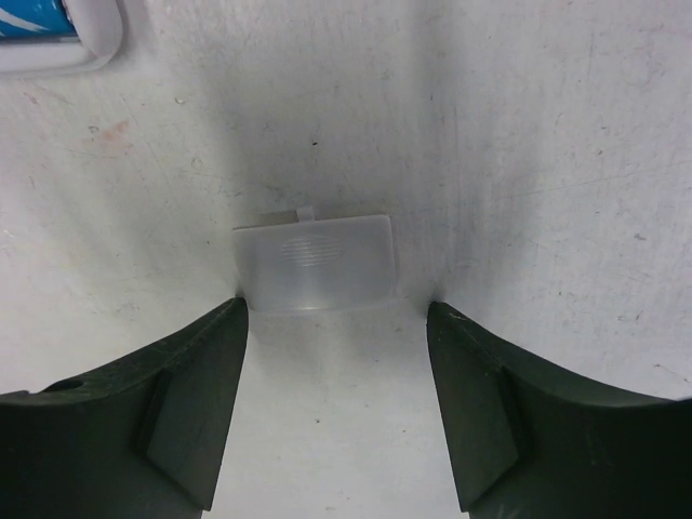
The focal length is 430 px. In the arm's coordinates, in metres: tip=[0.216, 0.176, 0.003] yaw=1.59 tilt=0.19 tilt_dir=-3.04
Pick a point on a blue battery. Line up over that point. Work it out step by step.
Blue battery: at (32, 18)
Going straight down, the gripper lands at: (335, 307)
Offset right in the picture ≈ -0.059 m
Offset up in the picture ≈ 0.092 m
Picture right, in the arm's axes = (cos(yaw), sin(yaw)) = (cos(1.59), sin(1.59)) = (-0.019, 1.000)
Picture up, in the arm's axes = (-sin(yaw), cos(yaw)) = (-1.000, -0.019)
Move = offset right × picture right + offset up × picture up = -0.059 × (-0.019, 1.000) + 0.092 × (-1.000, -0.019) = (-0.091, -0.061) m
New position = tip + move = (0.216, 0.176) + (-0.091, -0.061) = (0.125, 0.115) m
Length of the move = √((-0.091)² + (-0.061)²) = 0.110 m
Lined up before the move (within 0.02 m)? 0.110 ≥ 0.02, so no
